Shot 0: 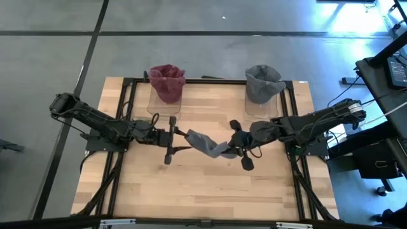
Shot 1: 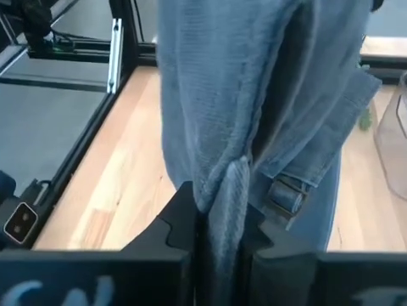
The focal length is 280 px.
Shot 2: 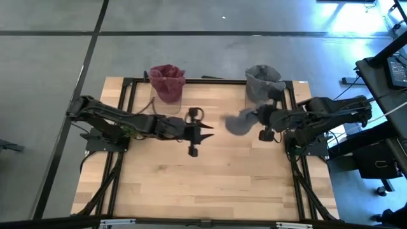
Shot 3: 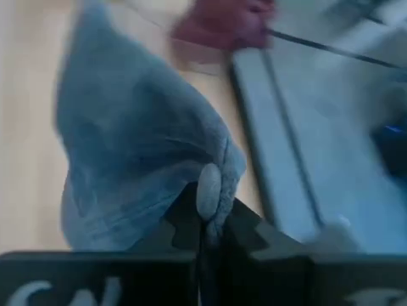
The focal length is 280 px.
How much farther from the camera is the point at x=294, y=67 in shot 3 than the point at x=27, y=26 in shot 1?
68.8 inches

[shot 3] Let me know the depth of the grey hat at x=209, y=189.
3.5 inches

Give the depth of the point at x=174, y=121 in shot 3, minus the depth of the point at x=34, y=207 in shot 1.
-9.7 inches

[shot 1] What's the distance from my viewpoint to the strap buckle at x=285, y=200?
5.1 inches

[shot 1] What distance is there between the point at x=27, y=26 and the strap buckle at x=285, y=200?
34.6 inches

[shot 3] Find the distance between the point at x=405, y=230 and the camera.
92.6 inches

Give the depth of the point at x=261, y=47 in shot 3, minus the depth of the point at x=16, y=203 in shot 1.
6.7 inches

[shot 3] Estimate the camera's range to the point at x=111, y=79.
5.2 inches

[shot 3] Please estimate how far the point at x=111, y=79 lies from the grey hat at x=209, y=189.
3.1 inches

